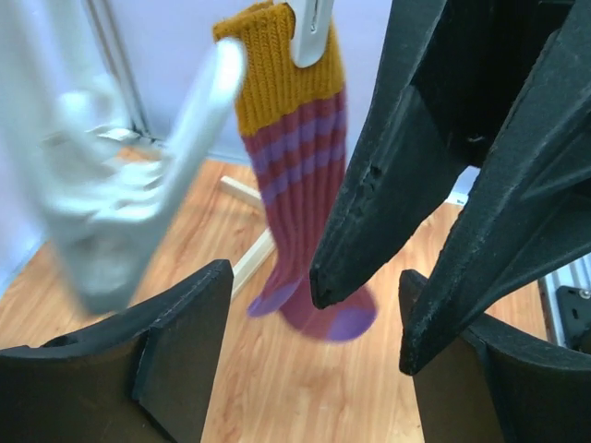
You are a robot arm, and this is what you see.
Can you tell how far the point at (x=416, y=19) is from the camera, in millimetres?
~83 millimetres

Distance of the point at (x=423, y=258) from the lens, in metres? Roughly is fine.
~0.57 metres

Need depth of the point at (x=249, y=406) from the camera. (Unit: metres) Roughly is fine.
~0.44 metres

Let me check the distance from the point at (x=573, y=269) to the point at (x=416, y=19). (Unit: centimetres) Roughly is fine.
~63 centimetres

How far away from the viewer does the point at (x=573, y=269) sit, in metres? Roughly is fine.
~0.57 metres

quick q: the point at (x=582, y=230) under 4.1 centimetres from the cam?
No

